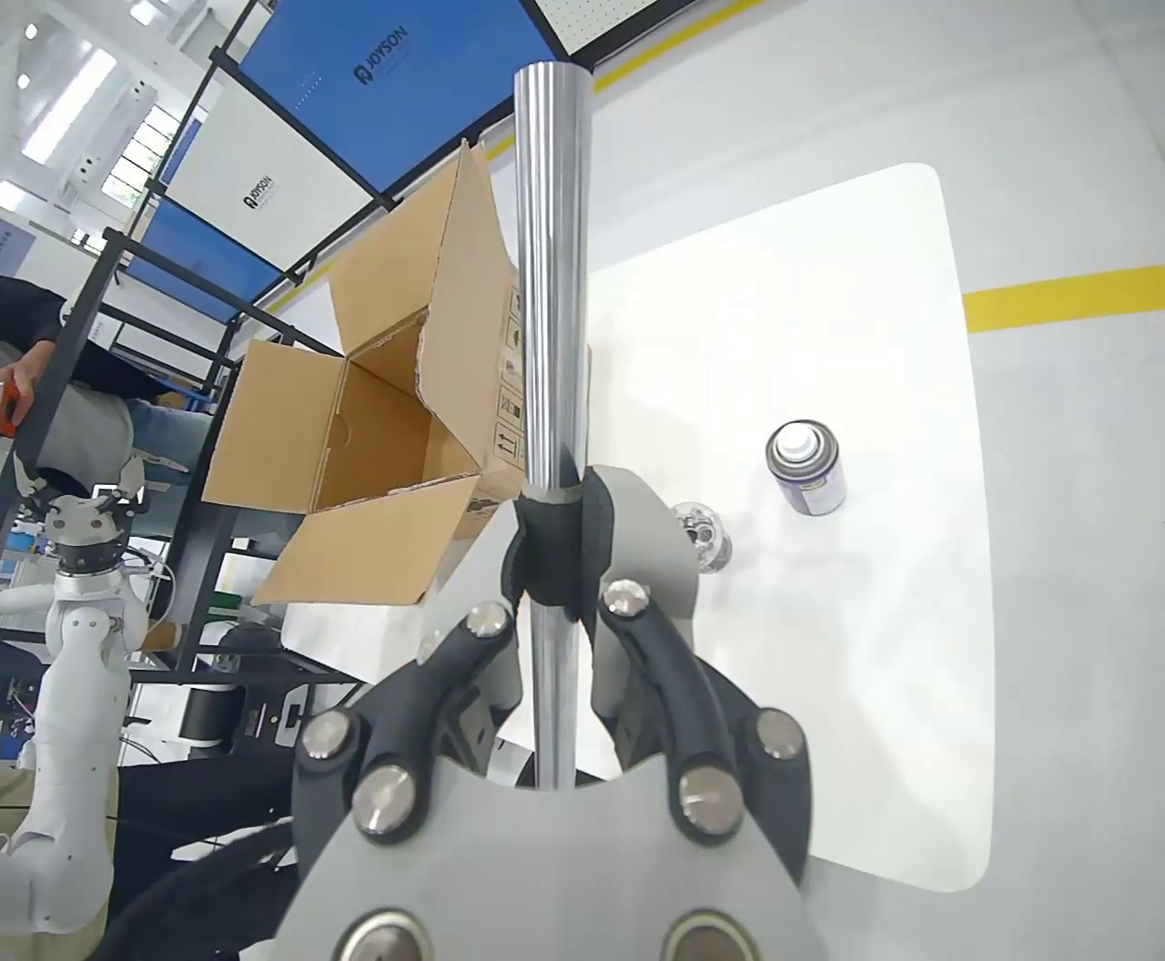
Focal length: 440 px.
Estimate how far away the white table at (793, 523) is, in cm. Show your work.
Real span ≈ 58.7 cm
Endpoints: (757, 213), (833, 860)
Span in the image = sqrt((833 - 757)^2 + (860 - 213)^2) = 651 px
Depth = focal length * real span / span in the image = 440 * 58.7 / 651 = 39.7 cm
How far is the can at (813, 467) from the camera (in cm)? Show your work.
Real span ≈ 4.3 cm
Endpoints: (772, 475), (840, 462)
Span in the image = sqrt((840 - 772)^2 + (475 - 462)^2) = 69 px
Depth = focal length * real span / span in the image = 440 * 4.3 / 69 = 27.4 cm
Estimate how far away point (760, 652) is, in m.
0.359
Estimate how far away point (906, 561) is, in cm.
31.6
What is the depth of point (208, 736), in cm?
158.8
